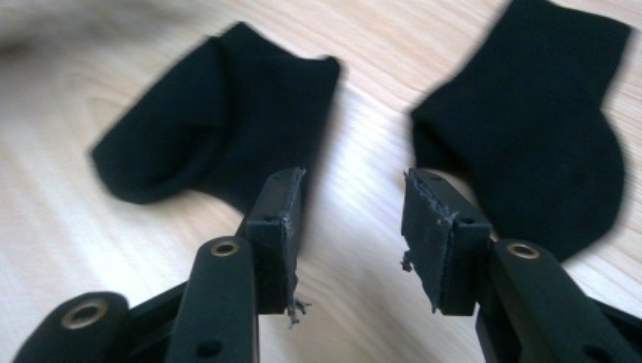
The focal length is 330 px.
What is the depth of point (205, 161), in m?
0.157
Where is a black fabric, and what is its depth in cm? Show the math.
Pixel: (511, 129)
Opposite edges: (474, 56), (622, 180)
Size in the image = √((622 - 474)² + (180 - 56)²) = 193 px
True size ≈ 9.4 cm
Depth = focal length · true size / size in the image = 330 · 9.4 / 193 = 16.1 cm
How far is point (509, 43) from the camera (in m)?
0.186
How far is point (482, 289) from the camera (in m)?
0.072
